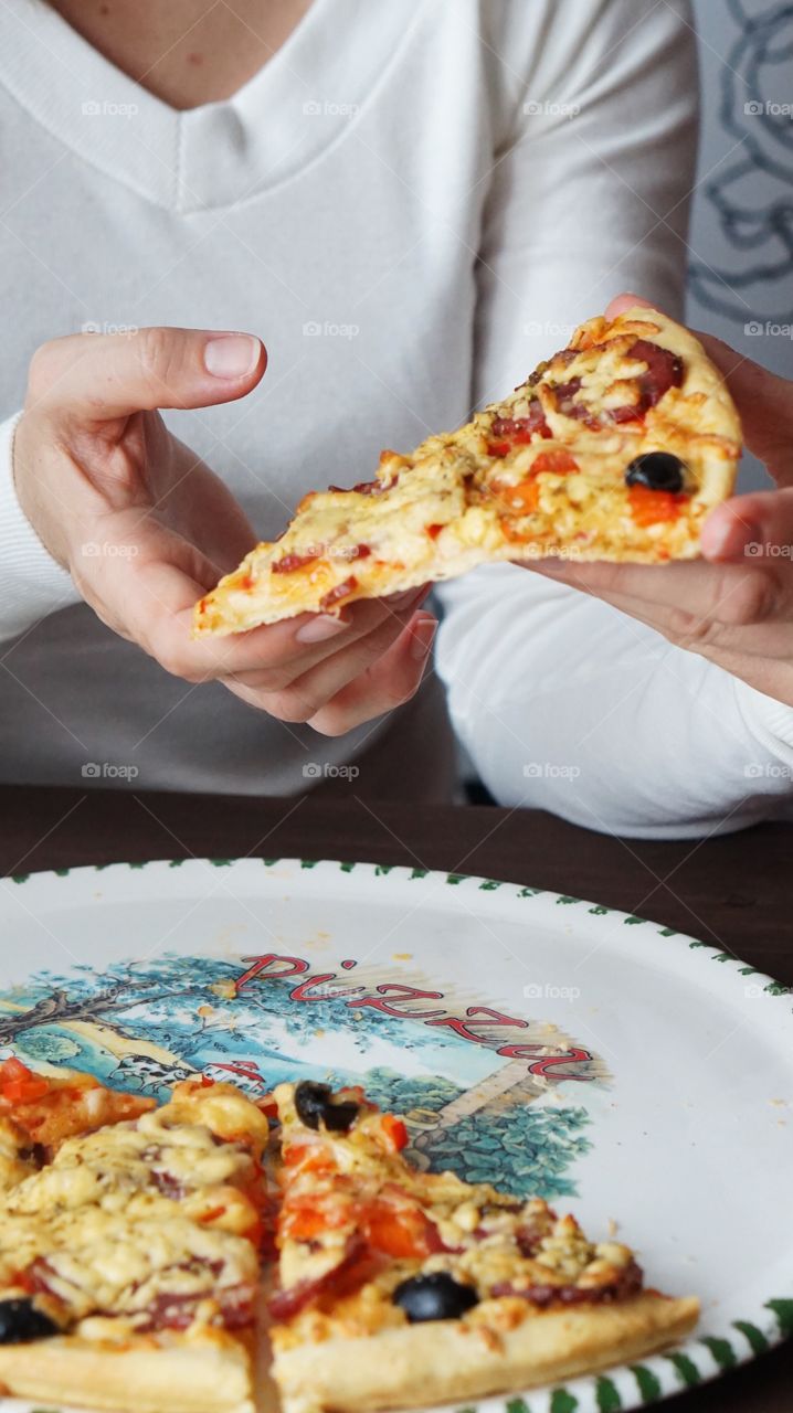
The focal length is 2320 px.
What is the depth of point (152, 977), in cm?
68.4
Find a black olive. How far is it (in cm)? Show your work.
Position in the image: (434, 1297)
Opposite edges: (392, 1297), (478, 1297)
Span in pixels = 478 - 392 = 86 px
True span: about 1.9 cm
Depth = focal length * true span / span in pixels = 2320 * 1.9 / 86 = 51.3 cm
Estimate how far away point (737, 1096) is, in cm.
61.1
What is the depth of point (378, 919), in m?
0.729
